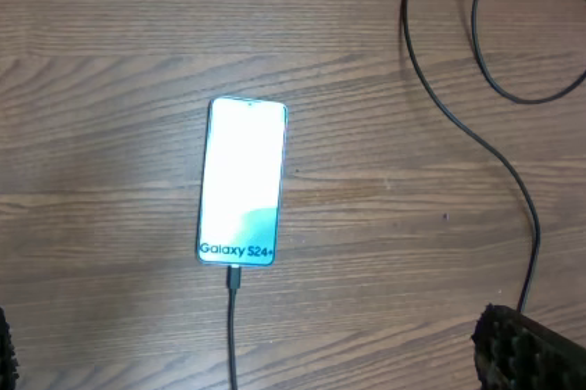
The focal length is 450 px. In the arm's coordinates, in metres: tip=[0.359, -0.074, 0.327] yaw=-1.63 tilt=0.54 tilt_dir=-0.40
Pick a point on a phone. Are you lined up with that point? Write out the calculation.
Phone: at (247, 121)
Where the gripper would land: (156, 227)
Error right in the picture ≈ 0.084 m
Error up in the picture ≈ 0.102 m
Picture right, in the arm's axes = (cos(yaw), sin(yaw)) = (cos(-1.63), sin(-1.63)) = (-0.059, -0.998)
Picture up, in the arm's axes = (-sin(yaw), cos(yaw)) = (0.998, -0.059)
Move = error right × picture right + error up × picture up = 0.084 × (-0.059, -0.998) + 0.102 × (0.998, -0.059) = (0.097, -0.090) m
Goal = tip + move = (0.359, -0.074) + (0.097, -0.090) = (0.456, -0.164) m
Distance to move = √(0.097² + (-0.090)²) = 0.132 m
Lined up (within 0.02 m)? 0.132 ≥ 0.02, so no
